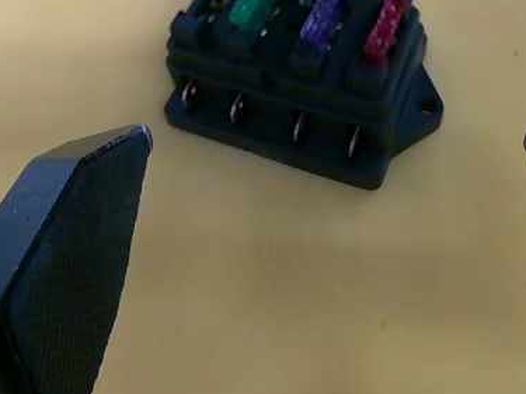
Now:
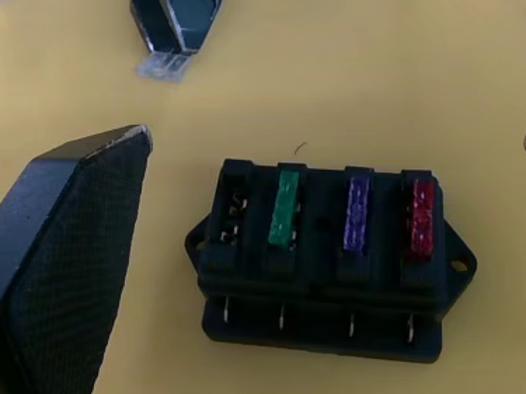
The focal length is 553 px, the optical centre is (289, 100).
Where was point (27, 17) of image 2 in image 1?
out of view
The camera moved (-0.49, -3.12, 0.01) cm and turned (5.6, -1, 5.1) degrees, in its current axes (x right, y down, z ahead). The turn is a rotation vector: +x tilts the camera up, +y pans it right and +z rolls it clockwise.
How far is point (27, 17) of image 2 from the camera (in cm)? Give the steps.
Match in image 1: out of view, so can't triangulate
Depth ≈ 23.2 cm
